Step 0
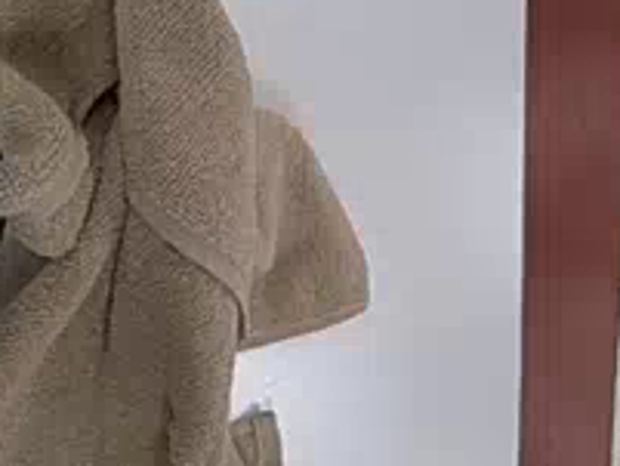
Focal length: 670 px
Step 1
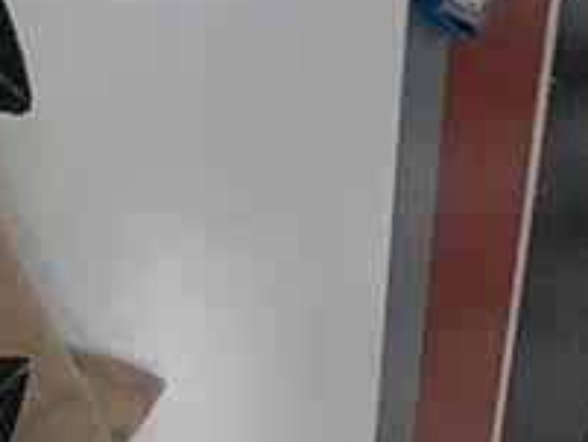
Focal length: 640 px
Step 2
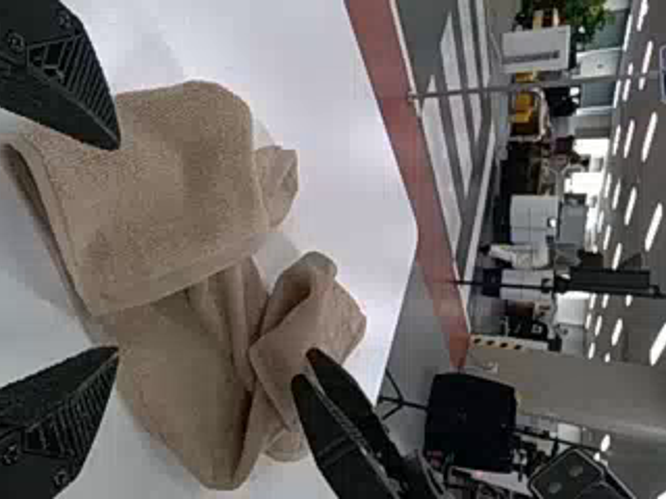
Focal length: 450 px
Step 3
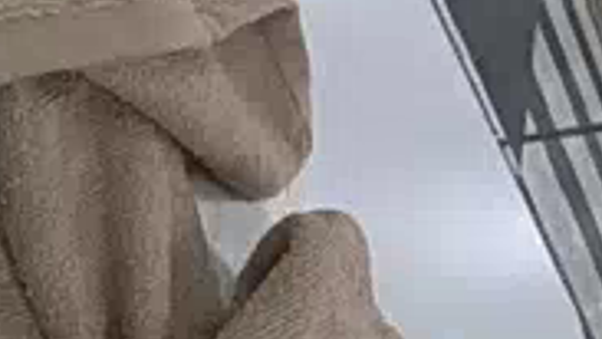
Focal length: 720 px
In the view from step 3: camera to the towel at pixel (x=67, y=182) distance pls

21.3 cm

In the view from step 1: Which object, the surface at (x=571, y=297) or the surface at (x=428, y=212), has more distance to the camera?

the surface at (x=571, y=297)

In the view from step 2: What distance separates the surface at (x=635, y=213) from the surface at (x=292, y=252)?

992.3 cm

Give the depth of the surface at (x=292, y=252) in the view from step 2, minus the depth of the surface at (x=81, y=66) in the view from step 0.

22.3 cm

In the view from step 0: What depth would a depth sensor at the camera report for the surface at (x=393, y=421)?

48.9 cm

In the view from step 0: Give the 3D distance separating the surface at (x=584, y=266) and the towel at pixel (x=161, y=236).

271.5 cm

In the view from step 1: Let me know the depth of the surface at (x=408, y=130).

208.9 cm

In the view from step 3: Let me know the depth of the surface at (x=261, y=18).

27.1 cm

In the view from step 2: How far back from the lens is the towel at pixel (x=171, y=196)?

26.8 cm

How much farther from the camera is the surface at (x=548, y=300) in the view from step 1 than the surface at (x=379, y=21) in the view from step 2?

64.8 cm

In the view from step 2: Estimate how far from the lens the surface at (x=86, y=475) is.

27.4 cm

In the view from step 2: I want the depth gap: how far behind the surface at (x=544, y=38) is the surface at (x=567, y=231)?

138.6 cm

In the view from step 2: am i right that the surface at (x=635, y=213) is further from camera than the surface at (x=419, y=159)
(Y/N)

Y

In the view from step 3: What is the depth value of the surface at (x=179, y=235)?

24.0 cm

